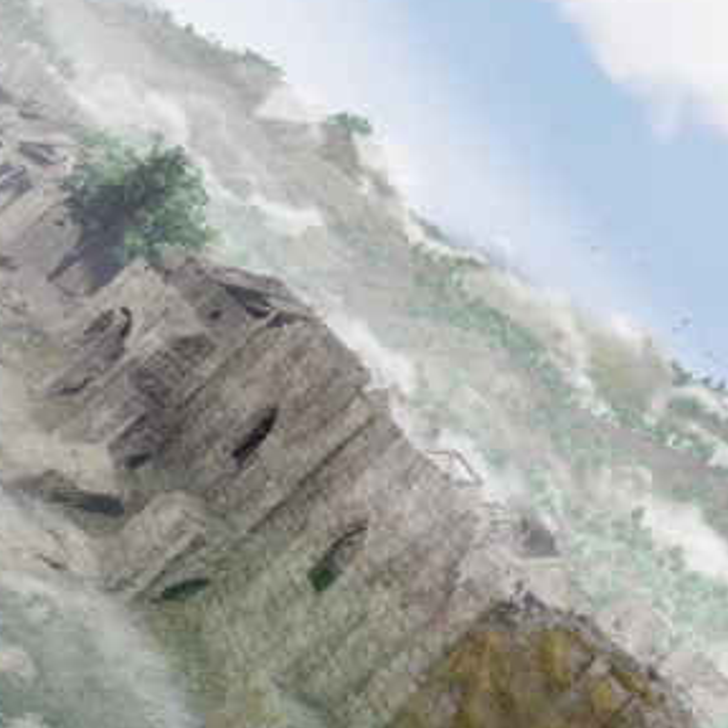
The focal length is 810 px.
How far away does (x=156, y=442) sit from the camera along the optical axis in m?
37.5

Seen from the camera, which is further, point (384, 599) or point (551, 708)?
point (384, 599)

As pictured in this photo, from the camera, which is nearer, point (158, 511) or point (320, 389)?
point (158, 511)

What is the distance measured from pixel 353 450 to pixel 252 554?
5137 millimetres

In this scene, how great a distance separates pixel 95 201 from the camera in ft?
196

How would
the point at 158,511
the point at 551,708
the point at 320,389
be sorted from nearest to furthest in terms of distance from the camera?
the point at 551,708
the point at 158,511
the point at 320,389

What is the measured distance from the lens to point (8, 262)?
57583 millimetres

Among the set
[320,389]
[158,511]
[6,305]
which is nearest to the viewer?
[158,511]

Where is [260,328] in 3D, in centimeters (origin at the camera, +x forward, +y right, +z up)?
(3845, -417, 141)

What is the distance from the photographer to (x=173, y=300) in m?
43.8

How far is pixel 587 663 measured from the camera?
2015 cm

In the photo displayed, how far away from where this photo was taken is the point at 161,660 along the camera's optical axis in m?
27.1

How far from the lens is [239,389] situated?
37.0 metres

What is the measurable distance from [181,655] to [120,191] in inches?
1578

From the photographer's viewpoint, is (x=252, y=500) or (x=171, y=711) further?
(x=252, y=500)

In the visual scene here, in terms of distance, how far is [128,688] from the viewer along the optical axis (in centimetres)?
2498

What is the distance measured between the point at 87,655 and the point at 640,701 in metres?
16.0

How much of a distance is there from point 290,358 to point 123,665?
47.6 feet

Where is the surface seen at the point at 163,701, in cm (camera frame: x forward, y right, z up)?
(2529, -561, -1013)

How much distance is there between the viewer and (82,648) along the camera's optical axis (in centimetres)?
2557

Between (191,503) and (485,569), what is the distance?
2833cm

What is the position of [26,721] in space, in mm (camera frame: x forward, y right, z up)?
(20737, -7612, -8544)

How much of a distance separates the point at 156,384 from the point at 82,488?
11211 millimetres
